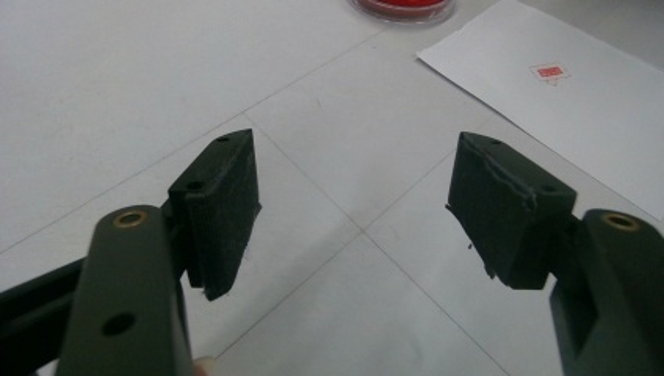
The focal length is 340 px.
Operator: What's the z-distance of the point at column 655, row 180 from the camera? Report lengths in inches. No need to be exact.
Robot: 7 in
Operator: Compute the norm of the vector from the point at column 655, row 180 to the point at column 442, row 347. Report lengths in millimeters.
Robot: 142 mm
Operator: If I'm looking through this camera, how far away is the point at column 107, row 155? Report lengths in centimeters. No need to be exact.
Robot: 16 cm
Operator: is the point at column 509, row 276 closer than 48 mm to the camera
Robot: Nope
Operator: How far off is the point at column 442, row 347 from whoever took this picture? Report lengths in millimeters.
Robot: 126 mm
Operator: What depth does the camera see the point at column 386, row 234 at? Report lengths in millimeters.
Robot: 148 mm
